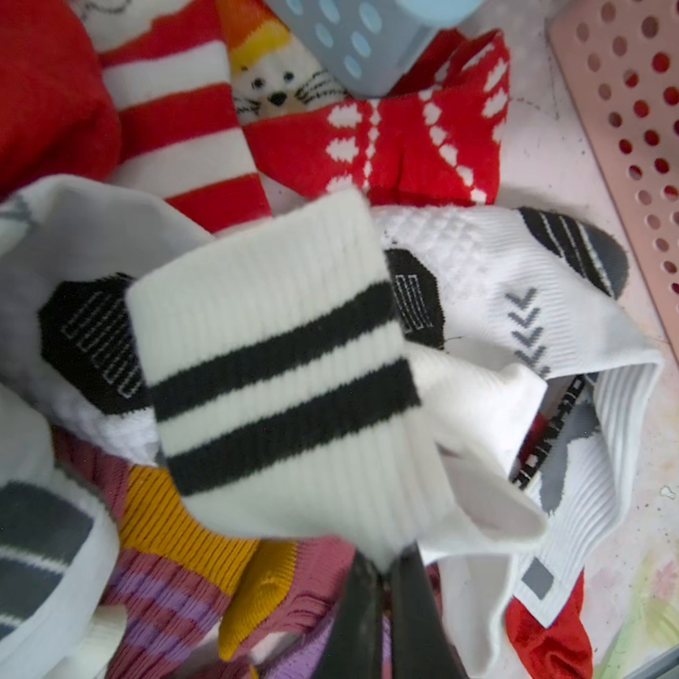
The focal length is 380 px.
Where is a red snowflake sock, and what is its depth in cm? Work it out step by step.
Location: (411, 147)
Endpoints: (296, 191), (506, 111)
Size in pixels = √((506 - 296)² + (191 - 111)²) = 225 px
Actual size ≈ 10.5 cm
Distance = focal length · actual size / size in pixels = 380 · 10.5 / 225 = 17.7 cm
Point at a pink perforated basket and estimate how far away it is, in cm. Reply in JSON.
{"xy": [649, 57], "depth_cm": 17.2}
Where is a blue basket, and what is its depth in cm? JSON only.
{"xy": [369, 38], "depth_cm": 13.0}
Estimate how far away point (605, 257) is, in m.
0.20
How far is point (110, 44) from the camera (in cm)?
13.4
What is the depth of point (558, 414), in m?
0.22
